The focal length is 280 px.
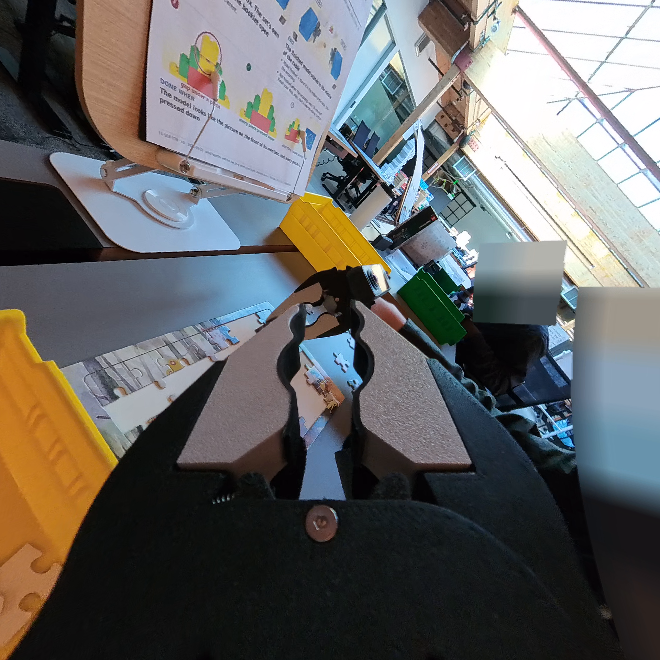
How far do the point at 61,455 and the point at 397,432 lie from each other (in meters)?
0.189

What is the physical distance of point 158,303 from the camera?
331 mm

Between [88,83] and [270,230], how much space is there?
0.451 metres

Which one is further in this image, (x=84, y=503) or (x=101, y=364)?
(x=101, y=364)

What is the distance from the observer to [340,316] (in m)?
0.412

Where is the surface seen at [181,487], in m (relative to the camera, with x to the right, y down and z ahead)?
(-0.032, 0.034, 0.060)

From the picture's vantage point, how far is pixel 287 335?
0.352 feet

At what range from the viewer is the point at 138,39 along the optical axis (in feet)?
0.702

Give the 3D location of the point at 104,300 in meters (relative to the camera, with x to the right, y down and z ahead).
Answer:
(-0.235, -0.030, 0.289)

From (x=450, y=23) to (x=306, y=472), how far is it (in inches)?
299.22

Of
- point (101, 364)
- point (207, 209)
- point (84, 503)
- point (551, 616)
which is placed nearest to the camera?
point (551, 616)

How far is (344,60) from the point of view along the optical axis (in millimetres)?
400

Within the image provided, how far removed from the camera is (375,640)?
0.125 ft

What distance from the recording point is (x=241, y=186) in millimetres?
346

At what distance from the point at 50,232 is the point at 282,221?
0.463 meters

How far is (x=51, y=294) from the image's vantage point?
25.8cm

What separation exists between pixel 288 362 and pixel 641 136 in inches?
292.32

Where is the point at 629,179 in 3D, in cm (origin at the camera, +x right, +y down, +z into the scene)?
(537.1, -269.6, 496.5)

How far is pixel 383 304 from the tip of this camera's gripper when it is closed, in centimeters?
33.2

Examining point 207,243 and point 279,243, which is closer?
point 207,243

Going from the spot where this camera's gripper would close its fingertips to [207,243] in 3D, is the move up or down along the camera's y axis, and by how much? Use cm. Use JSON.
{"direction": "up", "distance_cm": 12.9}

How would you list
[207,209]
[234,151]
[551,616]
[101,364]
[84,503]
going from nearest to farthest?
1. [551,616]
2. [84,503]
3. [101,364]
4. [234,151]
5. [207,209]

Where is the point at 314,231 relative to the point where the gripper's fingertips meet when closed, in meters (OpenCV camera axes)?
(-0.037, -0.219, 0.507)

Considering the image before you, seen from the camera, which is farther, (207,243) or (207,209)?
(207,209)

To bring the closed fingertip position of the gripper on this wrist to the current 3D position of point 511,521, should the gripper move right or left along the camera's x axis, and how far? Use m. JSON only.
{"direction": "right", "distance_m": 0.036}

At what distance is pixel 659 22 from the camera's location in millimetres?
3812

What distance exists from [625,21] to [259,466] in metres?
7.377
